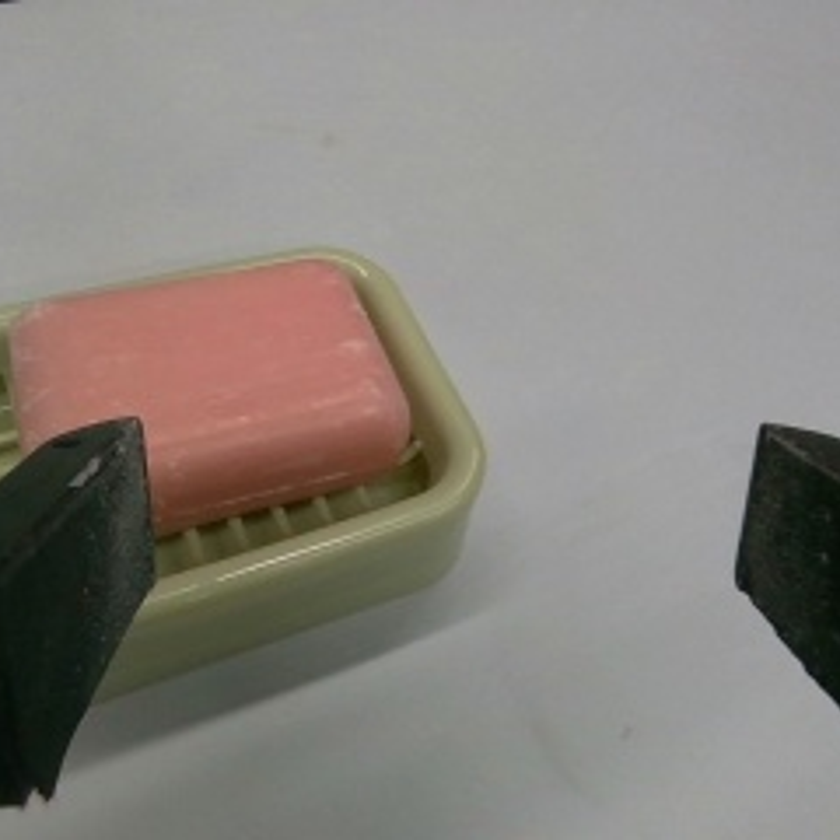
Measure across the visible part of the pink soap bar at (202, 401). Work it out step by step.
True span ~ 7.4 cm
Edge pixels: (22, 430), (392, 371)
Span in pixels = sqrt((392 - 22)**2 + (430 - 371)**2) = 375 px
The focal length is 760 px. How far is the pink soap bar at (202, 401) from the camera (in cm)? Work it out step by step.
Depth = focal length * true span / span in pixels = 760 * 7.4 / 375 = 15.0 cm
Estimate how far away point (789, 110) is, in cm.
32.7
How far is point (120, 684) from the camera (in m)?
0.16
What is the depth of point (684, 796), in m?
0.16
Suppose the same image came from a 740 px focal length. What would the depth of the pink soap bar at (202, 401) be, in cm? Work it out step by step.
Depth = focal length * true span / span in pixels = 740 * 7.4 / 375 = 14.6 cm
